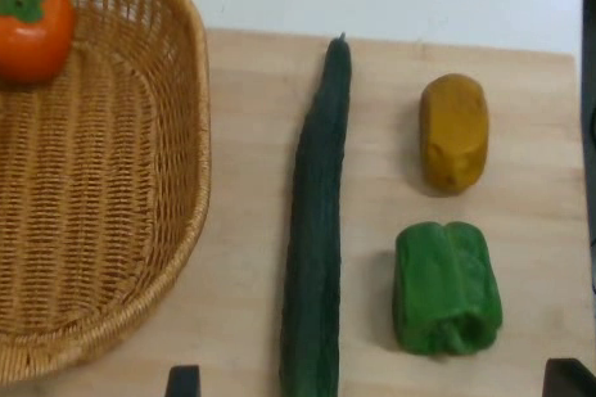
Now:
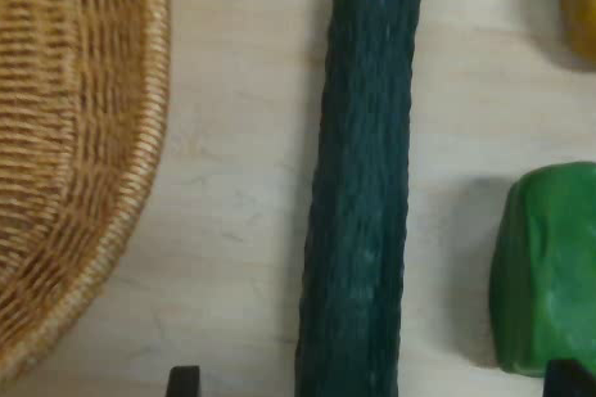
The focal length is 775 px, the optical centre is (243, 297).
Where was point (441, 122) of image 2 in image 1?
[359, 224]
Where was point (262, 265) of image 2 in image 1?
[259, 299]
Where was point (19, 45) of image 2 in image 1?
[123, 188]
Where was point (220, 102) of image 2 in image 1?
[234, 216]
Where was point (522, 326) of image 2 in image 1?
[401, 307]
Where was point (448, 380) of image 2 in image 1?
[371, 359]
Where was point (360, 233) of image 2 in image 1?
[312, 266]
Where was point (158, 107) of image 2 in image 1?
[205, 193]
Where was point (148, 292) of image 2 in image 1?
[192, 315]
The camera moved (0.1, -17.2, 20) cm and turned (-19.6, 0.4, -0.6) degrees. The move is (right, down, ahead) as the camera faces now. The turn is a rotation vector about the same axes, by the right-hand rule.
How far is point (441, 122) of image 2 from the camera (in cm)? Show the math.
In image 1: (359, 224)
Lens distortion: small
Without the rotation = (359, 224) rotated by (19.6, -0.4, 0.6) degrees = (367, -62)
Disparity in y = -62 - 122 = -184 px
Pixels from centre = -62 - 297 = -359 px
Depth = (focal length × move down - pixels from centre × move ahead) / disparity = (775 × (-17.2) - (-359) × 20) / (-184) = (-13330 - (-7180)) / (-184) = -6150 / (-184) = 33.4 cm
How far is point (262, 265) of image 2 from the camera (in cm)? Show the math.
In image 1: (259, 299)
Lens distortion: small
Without the rotation = (259, 299) rotated by (19.6, -0.4, 0.6) degrees = (256, 23)
Disparity in y = 23 - 265 = -242 px
Pixels from centre = 23 - 297 = -274 px
Depth = (focal length × move down - pixels from centre × move ahead) / disparity = (775 × (-17.2) - (-274) × 20) / (-242) = (-13330 - (-5480)) / (-242) = -7850 / (-242) = 32.4 cm
